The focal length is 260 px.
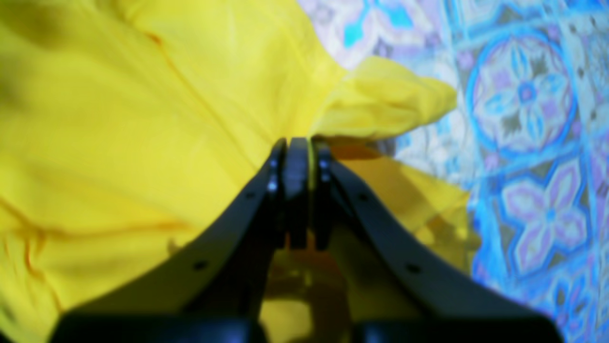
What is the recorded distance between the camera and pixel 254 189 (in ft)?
0.283

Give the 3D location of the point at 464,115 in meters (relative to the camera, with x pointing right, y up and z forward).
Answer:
(0.107, 0.038, 0.174)

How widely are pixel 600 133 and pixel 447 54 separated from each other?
0.448 feet

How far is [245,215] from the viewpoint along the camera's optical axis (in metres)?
0.076

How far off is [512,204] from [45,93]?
0.951 feet

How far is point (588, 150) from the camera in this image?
0.621 feet

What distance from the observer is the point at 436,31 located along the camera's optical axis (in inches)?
6.60

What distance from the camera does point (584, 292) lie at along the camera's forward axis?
7.82 inches

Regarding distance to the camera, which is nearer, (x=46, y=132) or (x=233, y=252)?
(x=233, y=252)

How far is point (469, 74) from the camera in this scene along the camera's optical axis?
0.173 meters

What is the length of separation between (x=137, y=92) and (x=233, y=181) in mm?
67

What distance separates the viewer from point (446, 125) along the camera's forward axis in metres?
0.173

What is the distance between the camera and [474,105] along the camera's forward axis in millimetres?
175

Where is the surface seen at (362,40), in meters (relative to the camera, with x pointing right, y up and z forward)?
(0.036, 0.082, 0.162)

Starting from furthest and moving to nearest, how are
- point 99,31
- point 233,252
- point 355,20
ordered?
point 355,20, point 99,31, point 233,252

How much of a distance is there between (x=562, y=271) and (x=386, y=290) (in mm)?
226

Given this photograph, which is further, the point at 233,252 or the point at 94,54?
the point at 94,54
